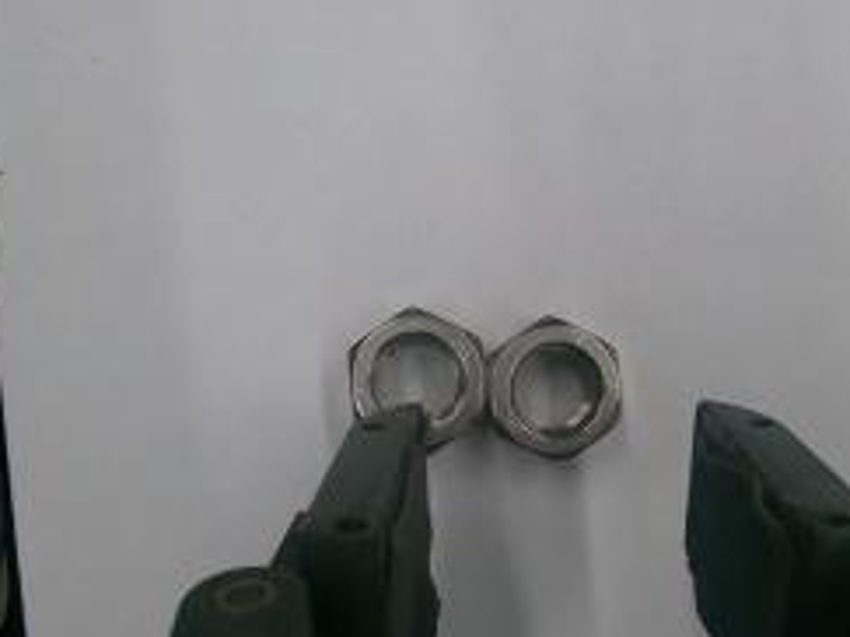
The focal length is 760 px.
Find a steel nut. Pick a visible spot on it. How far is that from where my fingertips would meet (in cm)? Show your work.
Where the fingertips would meet: at (555, 460), depth ≈ 11.2 cm
Steel nut: at (554, 442), depth ≈ 12.0 cm
Forward = object depth − fingertip depth = 12.0 − 11.2 = 0.8 cm
Right of the fingertips ≈ 0.0 cm
Down from the fingertips ≈ -0.2 cm
Distance = √(forward² + right² + down²) = √(0.8² + 0.0² + (-0.2)²) = 0.8 cm
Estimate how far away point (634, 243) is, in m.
0.131
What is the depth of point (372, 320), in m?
0.128
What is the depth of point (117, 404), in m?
0.125
